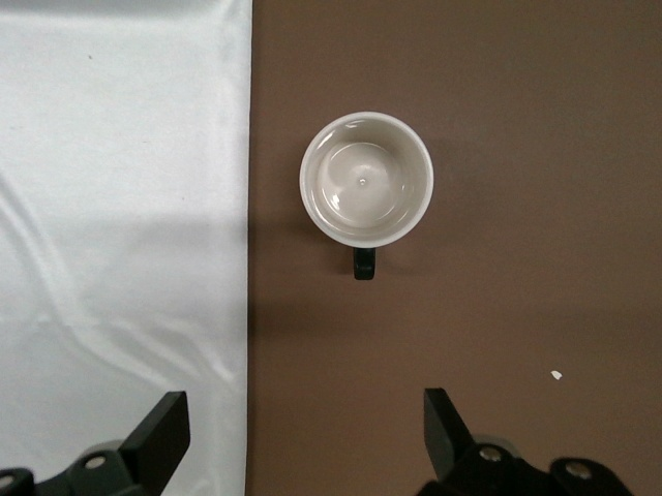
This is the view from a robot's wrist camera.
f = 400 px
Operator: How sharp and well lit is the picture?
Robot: Fairly sharp, with soft, somewhat dim light
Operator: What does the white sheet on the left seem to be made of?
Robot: It looks like a smooth, slightly wrinkled fabric.
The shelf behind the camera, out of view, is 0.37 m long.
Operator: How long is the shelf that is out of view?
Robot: 0.37 m
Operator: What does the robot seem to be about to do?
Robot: Probably pick up the mug
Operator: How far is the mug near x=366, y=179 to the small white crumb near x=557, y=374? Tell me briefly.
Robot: About 262 millimeters, straight-line.
